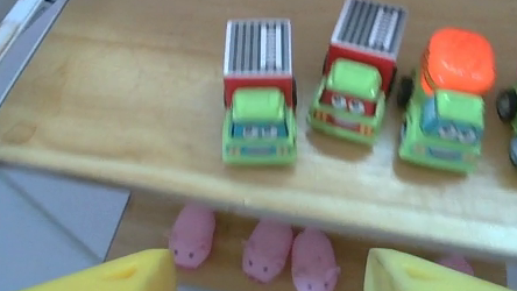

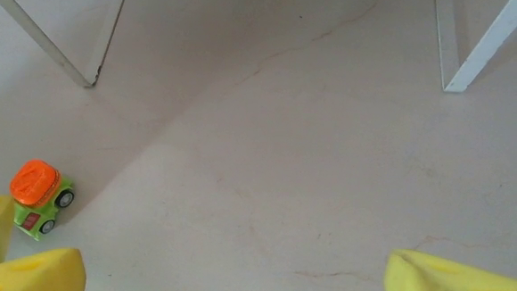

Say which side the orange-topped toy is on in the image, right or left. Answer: left
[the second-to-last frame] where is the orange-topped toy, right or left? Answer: right
